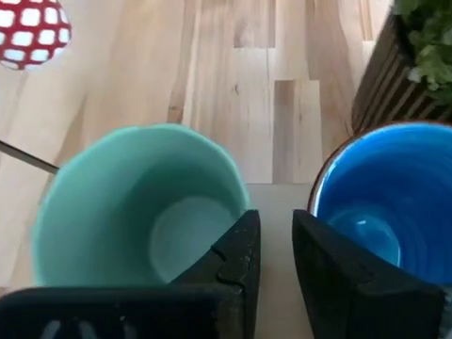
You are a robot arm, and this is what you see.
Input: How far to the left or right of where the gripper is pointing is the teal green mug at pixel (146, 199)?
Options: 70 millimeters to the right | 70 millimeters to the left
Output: 70 millimeters to the left
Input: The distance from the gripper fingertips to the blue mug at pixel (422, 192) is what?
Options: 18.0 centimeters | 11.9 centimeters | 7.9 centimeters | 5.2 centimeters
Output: 7.9 centimeters
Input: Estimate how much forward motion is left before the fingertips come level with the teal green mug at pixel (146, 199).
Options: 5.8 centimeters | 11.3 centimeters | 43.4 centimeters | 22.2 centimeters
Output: 5.8 centimeters
